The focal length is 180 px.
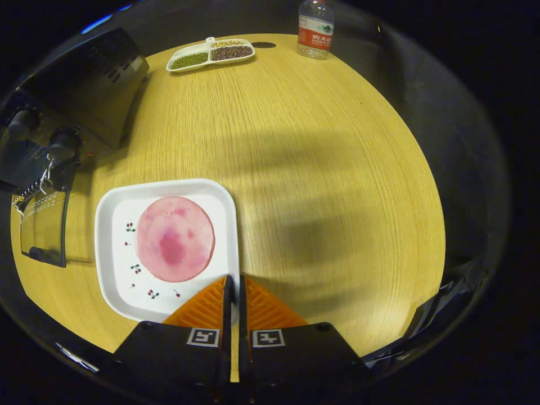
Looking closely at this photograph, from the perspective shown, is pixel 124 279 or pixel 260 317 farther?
pixel 124 279

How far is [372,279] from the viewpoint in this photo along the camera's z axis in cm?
13.1

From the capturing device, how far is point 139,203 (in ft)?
0.498

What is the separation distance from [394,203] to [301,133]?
124 millimetres

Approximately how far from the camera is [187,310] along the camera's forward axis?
8.2 cm

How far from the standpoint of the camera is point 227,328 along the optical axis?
2.78 inches

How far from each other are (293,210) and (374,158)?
0.110 meters

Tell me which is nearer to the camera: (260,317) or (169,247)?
(260,317)

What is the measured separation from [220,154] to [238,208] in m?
0.065

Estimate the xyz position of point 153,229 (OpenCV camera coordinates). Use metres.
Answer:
(-0.109, 0.030, 0.145)

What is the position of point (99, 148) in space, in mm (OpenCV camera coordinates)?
(-203, -80, 135)

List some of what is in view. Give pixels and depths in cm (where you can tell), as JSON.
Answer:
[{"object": "plate", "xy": [112, 264], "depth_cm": 13.1}, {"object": "food", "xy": [175, 238], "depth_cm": 14.4}, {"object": "toaster oven", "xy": [61, 124]}]

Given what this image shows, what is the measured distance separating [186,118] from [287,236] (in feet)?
0.636

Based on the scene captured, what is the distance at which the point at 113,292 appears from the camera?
11.6cm

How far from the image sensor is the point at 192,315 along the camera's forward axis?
3.06 inches

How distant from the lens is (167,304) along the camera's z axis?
0.417ft

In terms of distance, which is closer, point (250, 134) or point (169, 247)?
point (169, 247)

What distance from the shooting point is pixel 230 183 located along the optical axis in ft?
0.522
